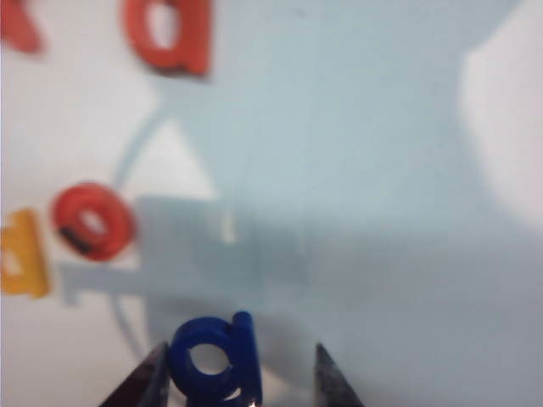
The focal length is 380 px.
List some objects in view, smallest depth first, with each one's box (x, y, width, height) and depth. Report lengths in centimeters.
red plastic letter: [124, 0, 87, 75], 9.4 cm
yellow plastic letter: [1, 209, 48, 89], 12.7 cm

